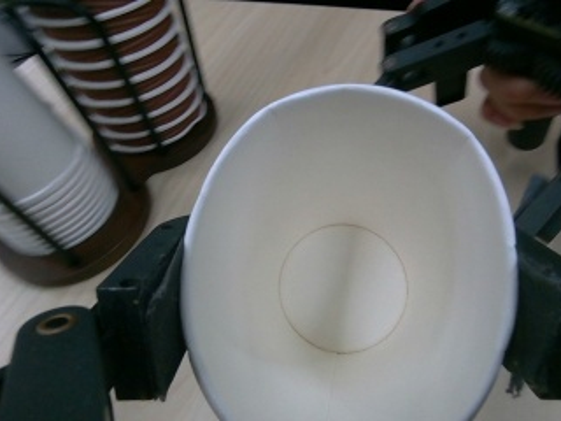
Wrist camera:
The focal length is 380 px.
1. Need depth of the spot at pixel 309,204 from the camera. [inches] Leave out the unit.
4.1
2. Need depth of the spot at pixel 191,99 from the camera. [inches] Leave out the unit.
11.7
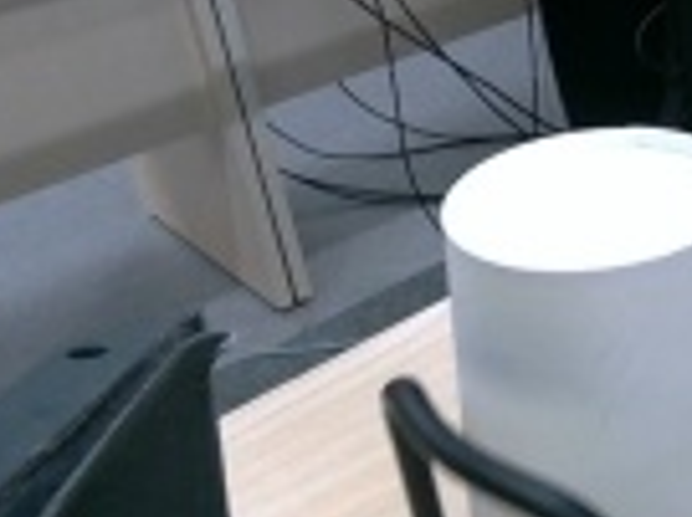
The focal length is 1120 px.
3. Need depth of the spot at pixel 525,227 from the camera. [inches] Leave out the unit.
7.2
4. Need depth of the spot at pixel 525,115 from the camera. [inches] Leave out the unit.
83.5
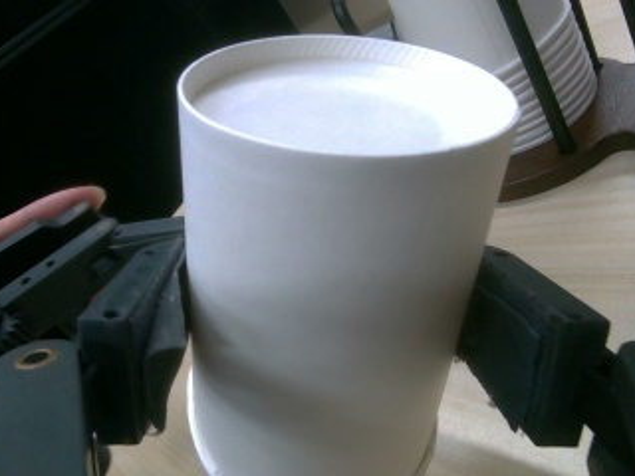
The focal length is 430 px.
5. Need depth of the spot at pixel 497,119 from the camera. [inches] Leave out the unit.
2.7
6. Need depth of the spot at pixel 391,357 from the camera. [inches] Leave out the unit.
2.9
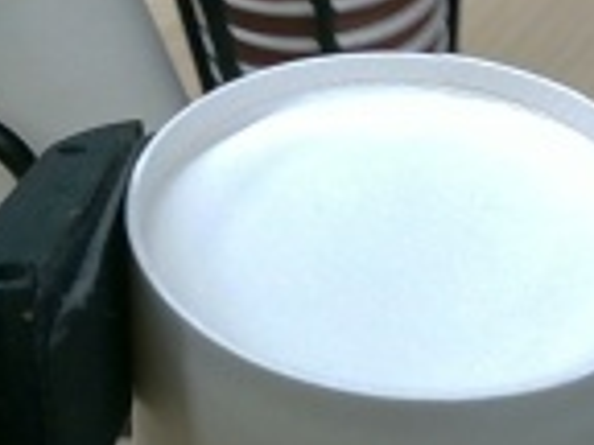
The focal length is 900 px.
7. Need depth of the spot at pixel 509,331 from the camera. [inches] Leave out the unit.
2.8
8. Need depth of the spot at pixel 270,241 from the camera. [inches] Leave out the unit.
3.1
